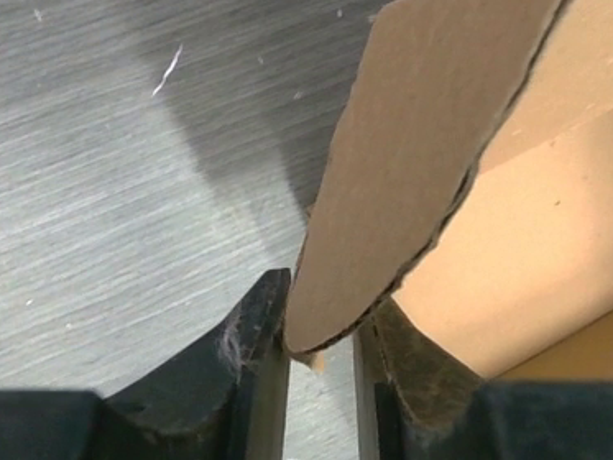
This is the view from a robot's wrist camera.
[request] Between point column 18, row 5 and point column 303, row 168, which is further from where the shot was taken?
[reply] point column 303, row 168
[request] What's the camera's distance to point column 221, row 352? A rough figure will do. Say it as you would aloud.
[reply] ten centimetres
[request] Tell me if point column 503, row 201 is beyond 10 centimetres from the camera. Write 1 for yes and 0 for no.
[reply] 1
